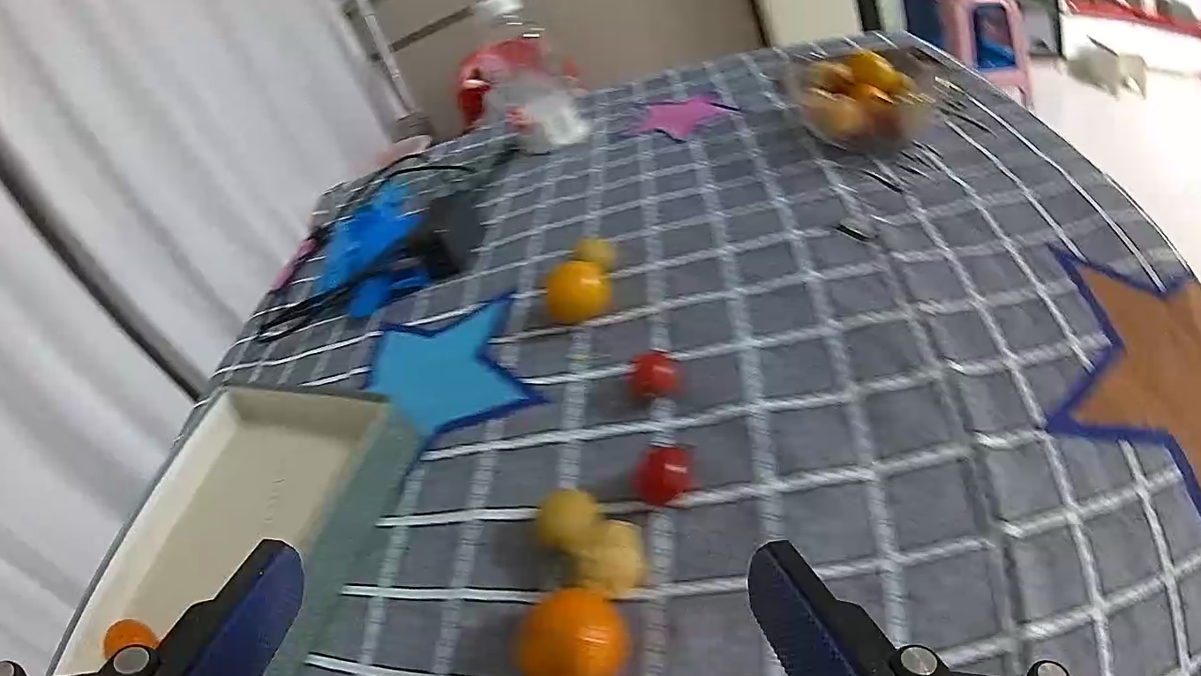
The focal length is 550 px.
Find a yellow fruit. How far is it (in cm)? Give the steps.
Position in the image: (574, 289)
Edges: (544, 304), (605, 277)
Size in the image = √((605 - 544)² + (304 - 277)²) = 67 px
Physical size ≈ 3.6 cm
Depth = focal length × physical size / size in the image = 550 × 3.6 / 67 = 29.6 cm
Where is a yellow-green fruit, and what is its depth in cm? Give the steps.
Position in the image: (570, 515)
Edges: (548, 547), (584, 492)
Size in the image = √((584 - 548)² + (547 - 492)²) = 66 px
Physical size ≈ 2.5 cm
Depth = focal length × physical size / size in the image = 550 × 2.5 / 66 = 20.8 cm
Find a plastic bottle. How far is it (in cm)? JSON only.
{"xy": [530, 93], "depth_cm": 44.9}
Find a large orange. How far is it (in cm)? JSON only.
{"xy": [570, 647], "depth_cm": 15.6}
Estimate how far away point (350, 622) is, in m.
0.23
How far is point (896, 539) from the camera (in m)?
0.15
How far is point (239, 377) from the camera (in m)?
0.44
